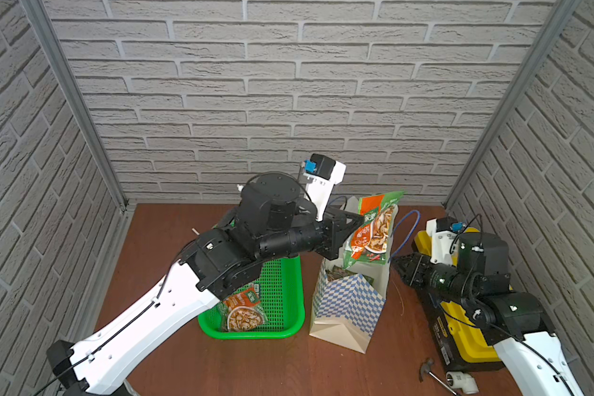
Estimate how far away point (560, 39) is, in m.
0.806
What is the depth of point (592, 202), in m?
0.714
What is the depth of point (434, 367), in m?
0.870
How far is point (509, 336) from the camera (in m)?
0.463
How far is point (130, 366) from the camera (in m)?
0.424
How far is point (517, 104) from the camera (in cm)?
93.3
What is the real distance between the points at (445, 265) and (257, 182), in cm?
40.6
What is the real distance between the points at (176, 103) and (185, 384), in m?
0.755
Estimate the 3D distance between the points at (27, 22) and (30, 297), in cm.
62.8
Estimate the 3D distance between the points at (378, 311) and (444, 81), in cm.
65.3
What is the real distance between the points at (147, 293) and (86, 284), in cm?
75.0
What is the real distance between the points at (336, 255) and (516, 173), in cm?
75.7
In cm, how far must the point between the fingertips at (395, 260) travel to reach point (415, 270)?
11.2
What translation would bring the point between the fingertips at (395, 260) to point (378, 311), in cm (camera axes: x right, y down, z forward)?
-3.9, 10.5, -1.0
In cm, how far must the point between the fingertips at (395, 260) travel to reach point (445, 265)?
12.0
